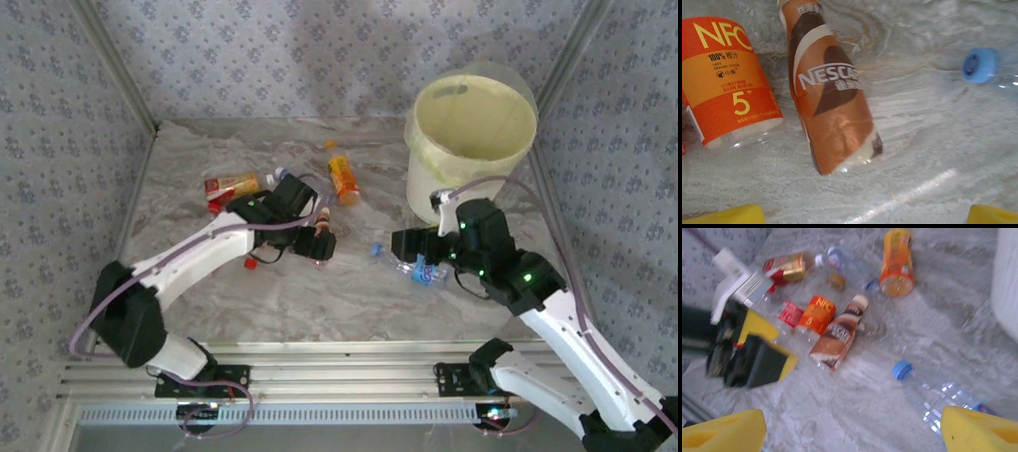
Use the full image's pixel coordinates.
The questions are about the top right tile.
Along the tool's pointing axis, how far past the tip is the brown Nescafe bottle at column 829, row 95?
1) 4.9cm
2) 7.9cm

2

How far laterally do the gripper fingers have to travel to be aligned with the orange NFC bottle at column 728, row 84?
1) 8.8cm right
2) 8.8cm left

2

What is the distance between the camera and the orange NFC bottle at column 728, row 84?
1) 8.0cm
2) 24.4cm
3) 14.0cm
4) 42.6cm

3

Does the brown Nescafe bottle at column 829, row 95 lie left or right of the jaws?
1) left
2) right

1

